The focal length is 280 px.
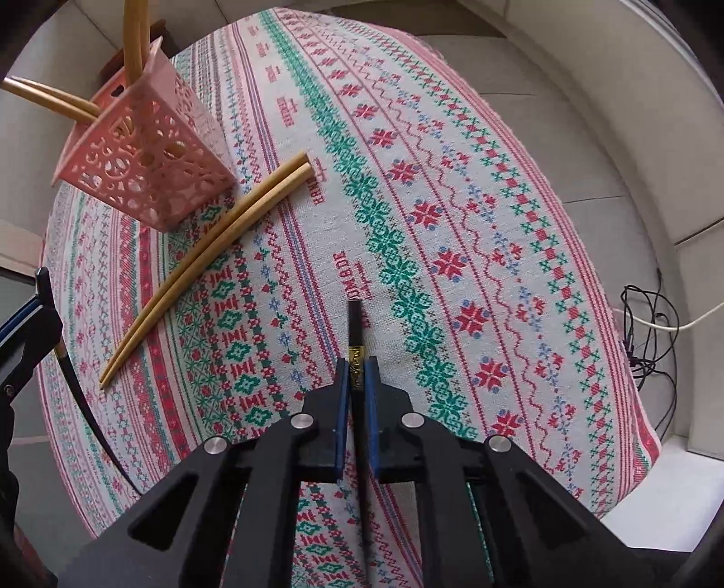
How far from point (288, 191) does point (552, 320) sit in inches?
6.14

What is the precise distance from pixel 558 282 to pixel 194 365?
0.206 m

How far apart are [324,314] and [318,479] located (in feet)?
0.264

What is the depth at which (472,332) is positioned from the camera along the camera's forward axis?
0.401 feet

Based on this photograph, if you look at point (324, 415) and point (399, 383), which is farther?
point (399, 383)

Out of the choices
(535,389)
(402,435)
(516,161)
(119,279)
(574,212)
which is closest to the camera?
(402,435)

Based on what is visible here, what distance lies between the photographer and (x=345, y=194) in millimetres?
143

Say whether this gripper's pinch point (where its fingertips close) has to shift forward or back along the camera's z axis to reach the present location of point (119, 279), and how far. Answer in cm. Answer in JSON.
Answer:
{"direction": "forward", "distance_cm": 3.4}

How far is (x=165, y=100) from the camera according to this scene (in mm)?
77

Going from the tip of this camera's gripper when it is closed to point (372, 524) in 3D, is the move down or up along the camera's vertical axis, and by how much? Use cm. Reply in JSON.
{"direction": "down", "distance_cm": 8.2}

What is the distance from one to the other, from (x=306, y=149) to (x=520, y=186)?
0.424 feet

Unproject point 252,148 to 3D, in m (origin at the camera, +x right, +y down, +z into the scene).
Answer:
(-0.071, -0.103, 0.161)

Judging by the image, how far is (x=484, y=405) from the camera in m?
0.115

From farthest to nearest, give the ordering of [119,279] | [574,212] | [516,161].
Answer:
[574,212] > [119,279] > [516,161]

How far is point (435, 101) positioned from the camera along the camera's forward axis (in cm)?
14.7

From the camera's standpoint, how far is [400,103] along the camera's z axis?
150mm

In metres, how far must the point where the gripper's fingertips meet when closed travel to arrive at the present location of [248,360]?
0.058

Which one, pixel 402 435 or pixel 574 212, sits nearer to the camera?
pixel 402 435

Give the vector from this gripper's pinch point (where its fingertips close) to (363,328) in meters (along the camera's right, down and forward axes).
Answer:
(0.002, -0.023, 0.001)

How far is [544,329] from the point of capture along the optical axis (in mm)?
115

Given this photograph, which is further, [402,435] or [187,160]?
[187,160]

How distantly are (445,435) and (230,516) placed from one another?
66mm

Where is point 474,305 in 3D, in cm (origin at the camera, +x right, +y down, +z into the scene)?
(5.5, 0.3, 12.3)

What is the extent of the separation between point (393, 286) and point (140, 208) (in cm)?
15.6

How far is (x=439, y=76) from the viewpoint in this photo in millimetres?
152

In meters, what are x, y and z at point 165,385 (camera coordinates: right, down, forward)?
(-0.122, 0.055, 0.141)

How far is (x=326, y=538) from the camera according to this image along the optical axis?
11.1cm
